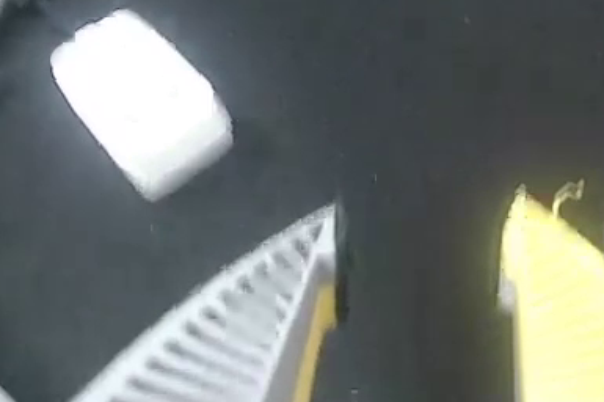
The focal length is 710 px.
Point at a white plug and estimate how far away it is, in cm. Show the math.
Pixel: (156, 116)
Opposite edges: (95, 137), (188, 63)
Apparent size = sqrt((188 - 95)^2 + (137 - 63)^2) = 119 px
Actual size: about 3.3 cm
Depth = focal length * actual size / apparent size = 710 * 3.3 / 119 = 19.7 cm
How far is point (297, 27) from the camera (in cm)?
24.2
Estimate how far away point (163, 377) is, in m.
0.086
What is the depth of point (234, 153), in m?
0.214
